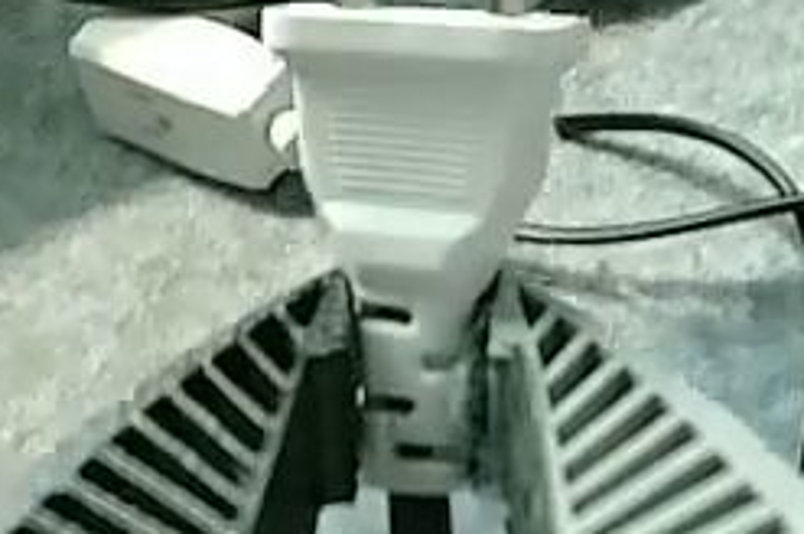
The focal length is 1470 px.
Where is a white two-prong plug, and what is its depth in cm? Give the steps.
Location: (421, 102)
Edge pixels: (297, 110), (542, 177)
Size in the image = sqrt((542 - 297)^2 + (177 - 110)^2) = 254 px
Real size: about 2.2 cm
Depth = focal length * real size / size in the image = 1470 * 2.2 / 254 = 12.7 cm
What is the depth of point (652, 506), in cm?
9.8
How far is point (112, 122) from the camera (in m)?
0.330
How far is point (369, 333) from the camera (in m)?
0.129
